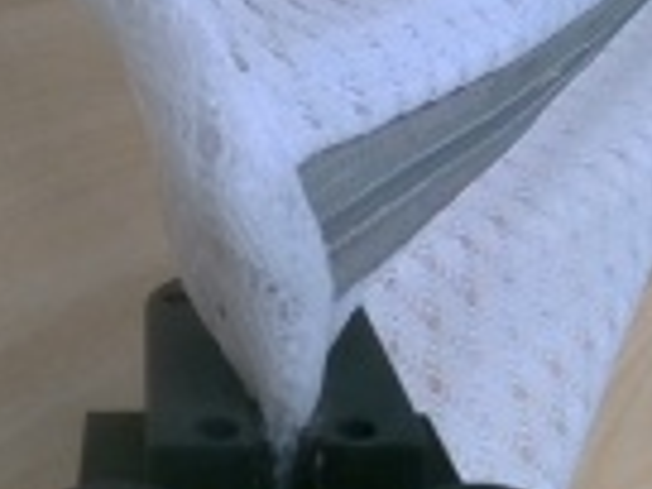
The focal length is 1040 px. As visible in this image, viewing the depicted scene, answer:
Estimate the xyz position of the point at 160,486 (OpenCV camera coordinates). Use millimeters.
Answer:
(-13, 18, 78)

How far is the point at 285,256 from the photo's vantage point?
0.095 meters

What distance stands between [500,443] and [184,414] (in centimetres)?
11.2

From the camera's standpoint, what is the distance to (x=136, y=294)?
14.5 centimetres

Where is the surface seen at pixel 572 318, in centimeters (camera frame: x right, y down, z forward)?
(4.5, 1.4, 20.5)

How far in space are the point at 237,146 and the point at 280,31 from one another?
0.074 metres

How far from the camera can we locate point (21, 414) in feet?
0.412

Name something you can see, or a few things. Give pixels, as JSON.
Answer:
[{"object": "grey band", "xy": [491, 112]}]

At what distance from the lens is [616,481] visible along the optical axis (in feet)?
0.780

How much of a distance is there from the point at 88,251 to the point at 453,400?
71 mm

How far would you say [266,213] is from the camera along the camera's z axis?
9.6cm

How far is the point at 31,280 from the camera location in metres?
0.132

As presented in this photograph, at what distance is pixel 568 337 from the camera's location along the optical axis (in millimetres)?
203

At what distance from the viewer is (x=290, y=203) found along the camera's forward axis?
9.8cm

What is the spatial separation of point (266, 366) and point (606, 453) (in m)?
0.166
